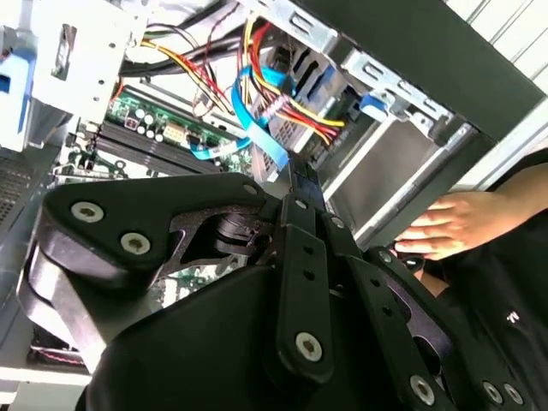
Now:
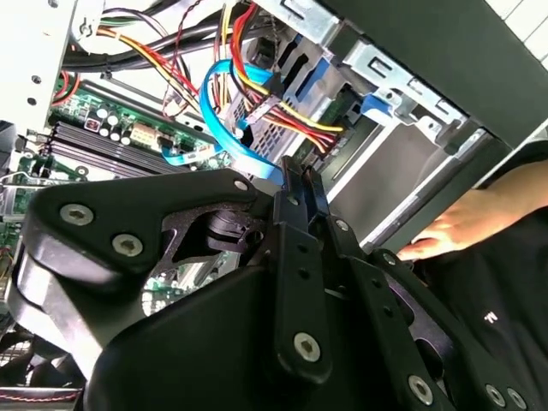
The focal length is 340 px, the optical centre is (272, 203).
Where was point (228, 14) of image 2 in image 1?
[249, 27]
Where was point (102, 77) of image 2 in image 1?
[141, 82]
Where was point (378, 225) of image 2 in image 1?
[379, 210]
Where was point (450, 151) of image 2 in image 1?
[440, 143]
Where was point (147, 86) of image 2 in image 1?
[179, 89]
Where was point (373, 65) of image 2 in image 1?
[367, 69]
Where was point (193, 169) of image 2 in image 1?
[217, 164]
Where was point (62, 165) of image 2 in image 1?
[103, 159]
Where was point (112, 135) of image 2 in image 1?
[148, 133]
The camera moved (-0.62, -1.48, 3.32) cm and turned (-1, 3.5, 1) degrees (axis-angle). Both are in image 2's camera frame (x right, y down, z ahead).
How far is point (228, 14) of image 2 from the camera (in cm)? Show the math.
Same point in image 1: (249, 27)
Lens distortion: small
With the camera's turn undone = (249, 27) rotated by (1, -3.5, -1) degrees = (225, 19)
Disparity in y = 19 - 14 = 5 px, too small to triangulate
Depth by eye: about 20.3 cm
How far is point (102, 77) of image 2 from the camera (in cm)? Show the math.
Same point in image 1: (141, 82)
Lens distortion: small
With the camera's turn undone = (141, 82) rotated by (1, -3.5, -1) degrees = (113, 75)
Disparity in x = 113 - 102 = 11 px
Pixels from centre = 113 - 272 = -159 px
Depth = (focal length * move right - pixels from centre * move ahead) / disparity = (340 * (-0.62) - (-159) * 3.32) / 11 = (-210.8 - (-527.88)) / 11 = 317.08 / 11 = 28.8 cm
